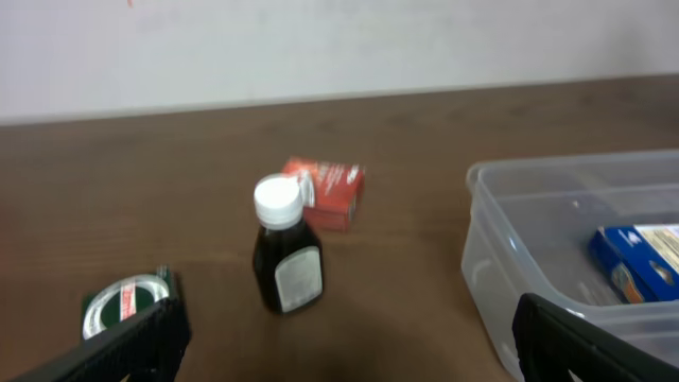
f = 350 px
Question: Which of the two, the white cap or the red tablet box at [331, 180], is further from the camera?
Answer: red tablet box

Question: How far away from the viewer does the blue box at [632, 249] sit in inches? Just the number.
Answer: 10.8

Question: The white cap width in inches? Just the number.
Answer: 1.1

